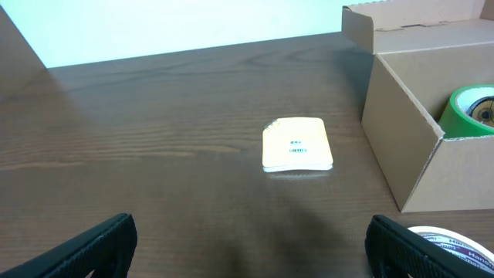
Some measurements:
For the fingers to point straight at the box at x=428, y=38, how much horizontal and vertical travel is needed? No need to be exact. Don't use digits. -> Twenty-two centimetres right / five centimetres up.
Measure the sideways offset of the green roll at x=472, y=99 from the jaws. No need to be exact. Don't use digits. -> Twenty-five centimetres right.
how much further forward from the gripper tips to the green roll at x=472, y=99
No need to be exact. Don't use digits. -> Twenty centimetres.
